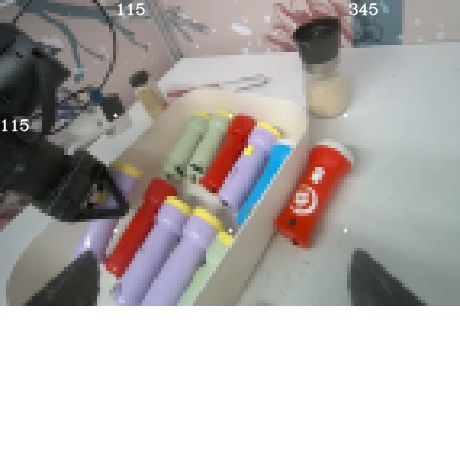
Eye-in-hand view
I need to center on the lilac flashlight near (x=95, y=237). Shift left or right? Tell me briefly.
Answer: Left.
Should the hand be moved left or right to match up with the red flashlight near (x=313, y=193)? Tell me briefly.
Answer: right
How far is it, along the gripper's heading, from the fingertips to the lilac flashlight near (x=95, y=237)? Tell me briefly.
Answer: Roughly 16.4 cm ahead of the tips.
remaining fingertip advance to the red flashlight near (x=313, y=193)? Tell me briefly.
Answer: Around 15.0 cm to go.
